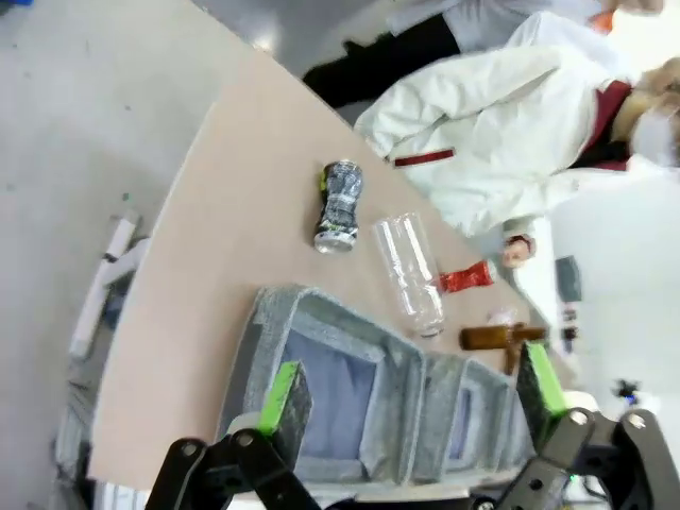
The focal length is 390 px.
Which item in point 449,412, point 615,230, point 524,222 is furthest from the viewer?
point 615,230

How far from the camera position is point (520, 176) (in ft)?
2.636

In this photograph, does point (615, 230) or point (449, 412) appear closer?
point (449, 412)

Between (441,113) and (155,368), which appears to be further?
(441,113)

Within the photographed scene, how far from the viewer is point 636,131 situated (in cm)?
62.5

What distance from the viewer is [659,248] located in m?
2.146

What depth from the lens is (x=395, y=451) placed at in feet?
1.737

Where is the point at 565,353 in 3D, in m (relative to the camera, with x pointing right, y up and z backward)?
(1.381, -0.567, -2.037)

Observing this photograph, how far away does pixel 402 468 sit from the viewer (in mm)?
504

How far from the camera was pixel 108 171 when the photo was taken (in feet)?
3.617

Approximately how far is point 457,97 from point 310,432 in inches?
27.95

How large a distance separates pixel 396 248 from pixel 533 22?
88.6 centimetres

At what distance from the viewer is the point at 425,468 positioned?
54.1 centimetres

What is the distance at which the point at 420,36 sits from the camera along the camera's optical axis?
1.174 metres

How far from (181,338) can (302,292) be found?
0.139 meters

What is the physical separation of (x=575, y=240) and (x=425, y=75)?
2.139 metres

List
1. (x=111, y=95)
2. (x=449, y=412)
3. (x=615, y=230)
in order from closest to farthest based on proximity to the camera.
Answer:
1. (x=449, y=412)
2. (x=111, y=95)
3. (x=615, y=230)

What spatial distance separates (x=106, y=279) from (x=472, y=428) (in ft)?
3.545

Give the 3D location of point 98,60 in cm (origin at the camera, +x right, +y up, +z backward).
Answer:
(-89.2, 73.9, -108.2)

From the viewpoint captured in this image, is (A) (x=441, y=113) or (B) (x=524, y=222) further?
(B) (x=524, y=222)

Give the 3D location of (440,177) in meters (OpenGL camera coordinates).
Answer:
(0.229, 0.190, -0.850)

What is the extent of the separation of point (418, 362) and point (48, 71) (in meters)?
1.434

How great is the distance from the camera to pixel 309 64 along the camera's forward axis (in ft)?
6.370
